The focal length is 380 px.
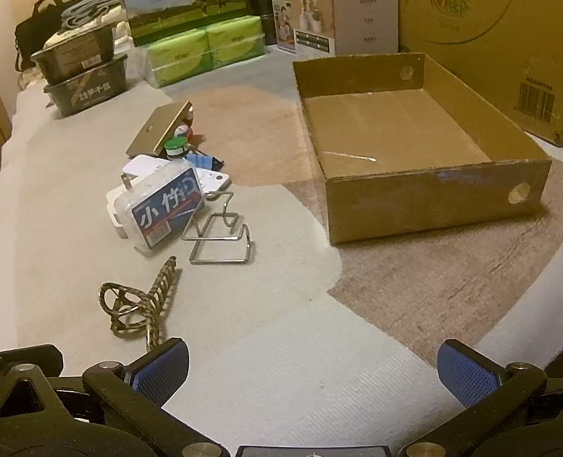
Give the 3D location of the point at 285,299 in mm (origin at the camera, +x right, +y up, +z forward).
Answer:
(3, -55, 289)

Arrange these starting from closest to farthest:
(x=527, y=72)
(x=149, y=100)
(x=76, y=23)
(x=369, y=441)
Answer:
(x=369, y=441)
(x=527, y=72)
(x=149, y=100)
(x=76, y=23)

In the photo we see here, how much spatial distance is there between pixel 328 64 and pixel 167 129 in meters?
0.257

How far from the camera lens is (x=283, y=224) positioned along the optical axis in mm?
359

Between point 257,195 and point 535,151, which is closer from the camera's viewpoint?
point 535,151

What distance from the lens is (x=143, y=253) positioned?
1.164 ft

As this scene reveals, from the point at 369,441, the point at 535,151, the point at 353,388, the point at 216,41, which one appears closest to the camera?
the point at 369,441

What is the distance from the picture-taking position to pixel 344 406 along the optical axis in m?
0.215

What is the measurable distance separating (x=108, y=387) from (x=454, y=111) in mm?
521

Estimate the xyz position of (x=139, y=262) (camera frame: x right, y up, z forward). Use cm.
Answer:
(-13.6, -3.1, 34.6)

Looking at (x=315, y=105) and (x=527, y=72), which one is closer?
(x=527, y=72)

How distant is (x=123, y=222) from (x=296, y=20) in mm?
475

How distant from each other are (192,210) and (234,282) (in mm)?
102

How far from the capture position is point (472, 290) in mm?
265

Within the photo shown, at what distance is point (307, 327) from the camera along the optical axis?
26.7cm

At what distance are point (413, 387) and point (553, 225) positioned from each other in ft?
0.741

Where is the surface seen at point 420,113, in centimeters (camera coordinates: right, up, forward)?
(19.3, 16.5, 49.7)

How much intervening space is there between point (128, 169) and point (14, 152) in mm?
451

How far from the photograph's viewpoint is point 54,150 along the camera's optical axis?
60.8 centimetres

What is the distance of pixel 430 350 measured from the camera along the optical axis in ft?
0.767

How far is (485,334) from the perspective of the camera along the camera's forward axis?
0.787ft

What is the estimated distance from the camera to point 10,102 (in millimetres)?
1494

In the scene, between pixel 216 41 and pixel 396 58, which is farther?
pixel 216 41
